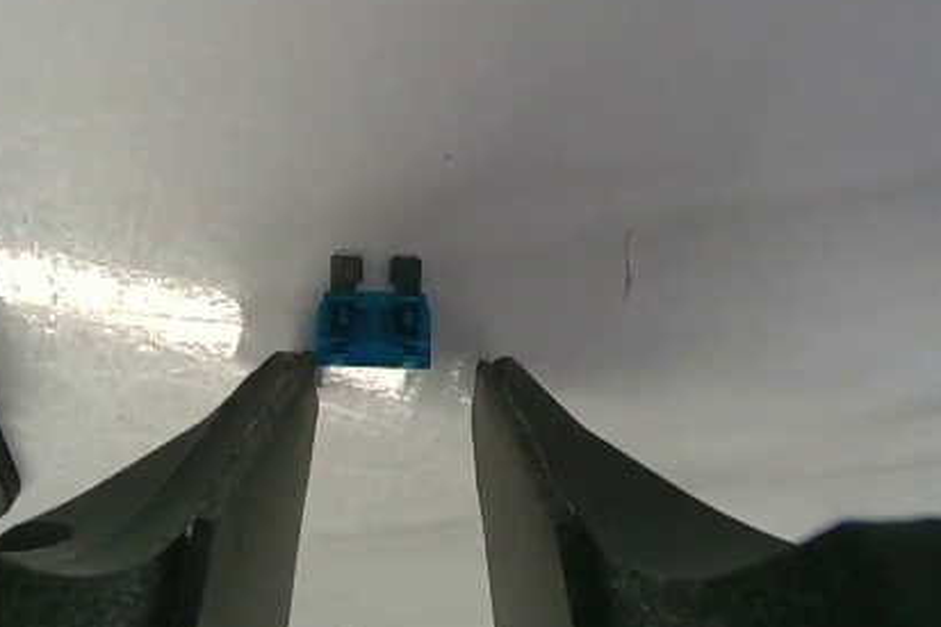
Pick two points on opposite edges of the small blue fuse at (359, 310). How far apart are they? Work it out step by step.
Actual size ≈ 1.8 cm
Endpoints: (320, 309), (429, 312)
Size in the image = √((429 − 320)² + (312 − 309)²) = 109 px
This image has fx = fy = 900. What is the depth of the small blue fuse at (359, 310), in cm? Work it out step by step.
Depth = focal length × actual size / size in the image = 900 × 1.8 / 109 = 14.9 cm
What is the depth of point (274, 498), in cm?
10.8
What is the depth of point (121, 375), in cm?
15.7
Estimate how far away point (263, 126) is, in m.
0.138
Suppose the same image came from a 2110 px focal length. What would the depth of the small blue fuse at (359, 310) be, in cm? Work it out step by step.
Depth = focal length × actual size / size in the image = 2110 × 1.8 / 109 = 34.8 cm
